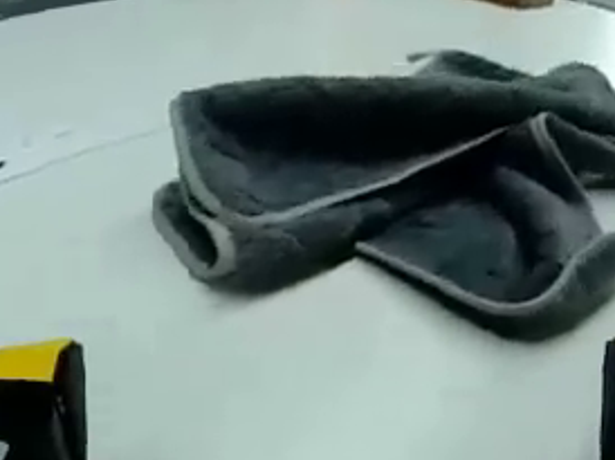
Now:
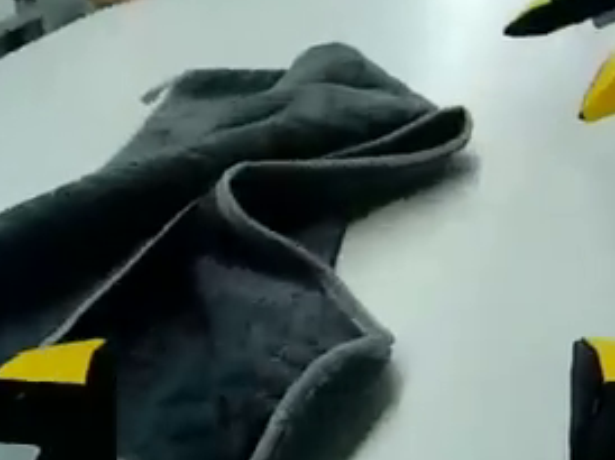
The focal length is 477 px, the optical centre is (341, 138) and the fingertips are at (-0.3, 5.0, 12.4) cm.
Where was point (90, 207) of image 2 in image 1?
[425, 101]
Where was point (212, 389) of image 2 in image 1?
[507, 249]
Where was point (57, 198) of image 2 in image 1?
[394, 85]
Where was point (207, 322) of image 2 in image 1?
[506, 206]
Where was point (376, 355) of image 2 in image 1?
out of view
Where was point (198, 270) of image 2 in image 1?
[498, 174]
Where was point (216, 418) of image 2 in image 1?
[511, 265]
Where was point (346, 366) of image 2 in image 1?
[612, 251]
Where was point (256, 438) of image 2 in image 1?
[551, 278]
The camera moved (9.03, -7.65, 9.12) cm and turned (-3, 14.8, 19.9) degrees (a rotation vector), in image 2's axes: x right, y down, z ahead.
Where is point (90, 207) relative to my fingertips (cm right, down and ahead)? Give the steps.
Match in image 1: (425, 101)
Lens distortion: too large to triangulate
Estimated depth ≈ 19.4 cm
Right of the camera ≈ -11.4 cm
Down from the camera ≈ 3.1 cm
Offset = (right, down, depth) − fingertips = (-11.4, 3.1, 19.4) − (-0.3, 5.0, 12.4) = (-11.1, -1.9, 7.0) cm
Would closing now pinch that exact spot? no
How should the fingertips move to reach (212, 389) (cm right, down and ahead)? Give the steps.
Match in image 1: (507, 249)
Lens distortion: too large to triangulate
Estimated depth ≈ 16.4 cm
Right of the camera ≈ -5.1 cm
Down from the camera ≈ 9.9 cm
Offset = (right, down, depth) − fingertips = (-5.1, 9.9, 16.4) − (-0.3, 5.0, 12.4) = (-4.8, 4.9, 4.0) cm
Would closing now pinch that exact spot? no
